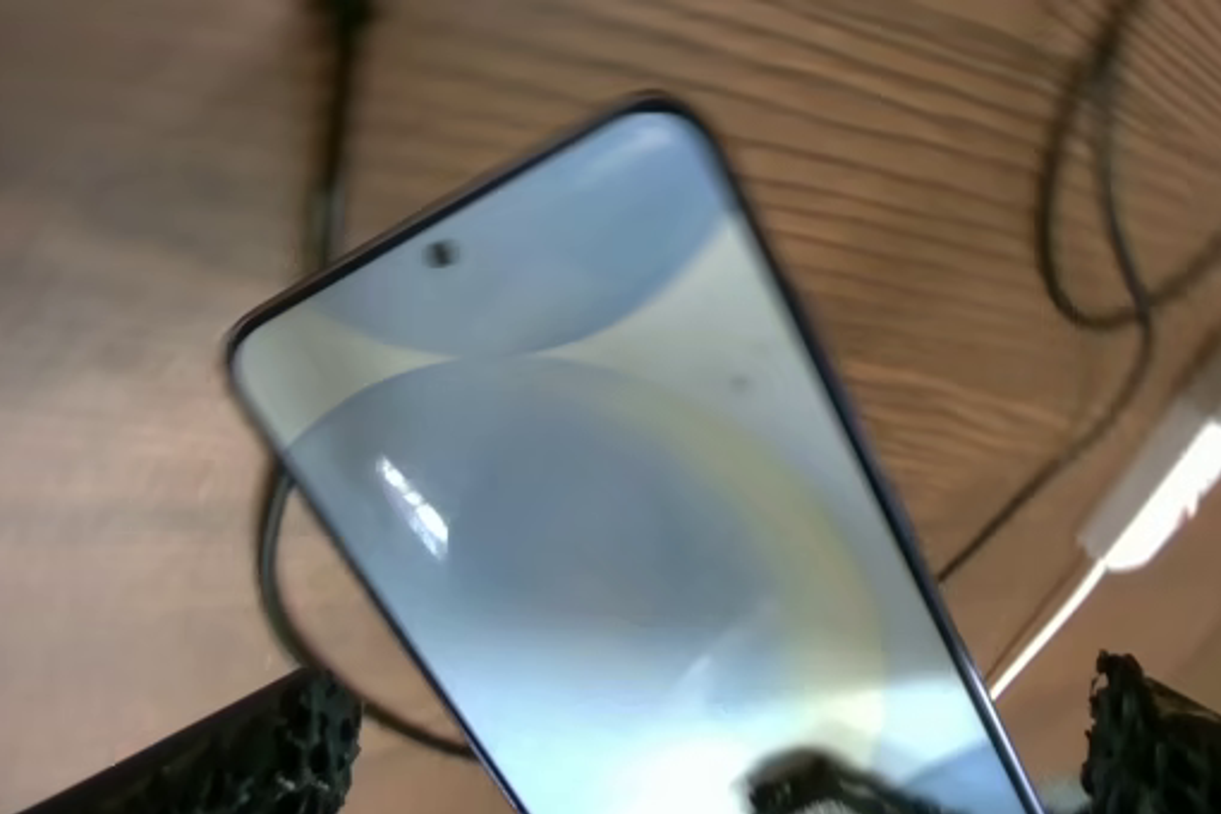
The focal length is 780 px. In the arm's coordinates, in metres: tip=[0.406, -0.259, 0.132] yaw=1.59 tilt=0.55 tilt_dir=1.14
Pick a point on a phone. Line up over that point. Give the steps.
Phone: pixel (539, 391)
Spot straight below the gripper: (661, 605)
Gap right in the picture ≈ -0.006 m
Gap up in the picture ≈ 0.027 m
Picture right, in the arm's axes = (cos(yaw), sin(yaw)) = (cos(1.59), sin(1.59)) = (-0.019, 1.000)
Picture up, in the arm's axes = (-sin(yaw), cos(yaw)) = (-1.000, -0.019)
Move = gap right * picture right + gap up * picture up = -0.006 * (-0.019, 1.000) + 0.027 * (-1.000, -0.019) = (-0.027, -0.007) m
Target = tip + move = (0.406, -0.259) + (-0.027, -0.007) = (0.379, -0.266) m
Distance to move = sqrt((-0.027)^2 + (-0.007)^2) = 0.028 m
Lined up to begin with (within 0.02 m)? 0.028 >= 0.02, so no
